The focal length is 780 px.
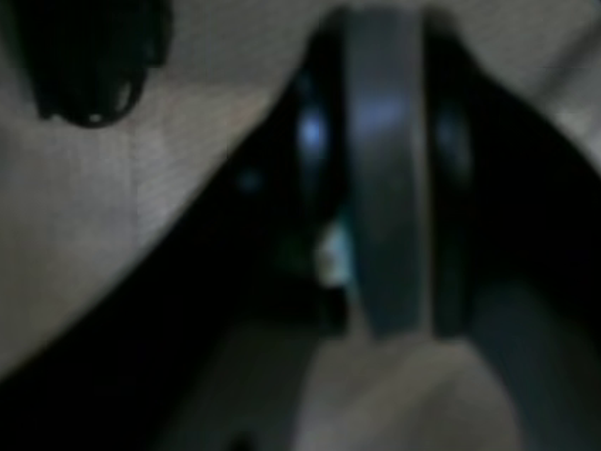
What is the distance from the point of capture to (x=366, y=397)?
3.211ft

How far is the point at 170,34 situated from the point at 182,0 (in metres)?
0.030

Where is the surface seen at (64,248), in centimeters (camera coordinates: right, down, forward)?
(-22.4, 1.9, 80.7)

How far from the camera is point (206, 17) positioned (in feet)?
2.120

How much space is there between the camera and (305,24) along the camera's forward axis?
0.650 m

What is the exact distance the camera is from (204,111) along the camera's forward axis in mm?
706

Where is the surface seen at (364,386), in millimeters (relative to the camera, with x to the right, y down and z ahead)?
(82, 190, 962)

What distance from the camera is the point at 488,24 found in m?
0.654

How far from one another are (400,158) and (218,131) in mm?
643

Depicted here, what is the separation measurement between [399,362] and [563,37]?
44.3cm

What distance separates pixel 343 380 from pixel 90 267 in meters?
0.324

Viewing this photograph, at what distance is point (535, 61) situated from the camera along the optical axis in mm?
679

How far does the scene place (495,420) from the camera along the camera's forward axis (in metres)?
1.020

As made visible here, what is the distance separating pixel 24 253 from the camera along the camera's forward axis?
0.808 metres

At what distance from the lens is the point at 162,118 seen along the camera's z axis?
2.328 feet

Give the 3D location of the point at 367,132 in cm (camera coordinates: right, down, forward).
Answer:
(0.8, -1.1, 8.8)
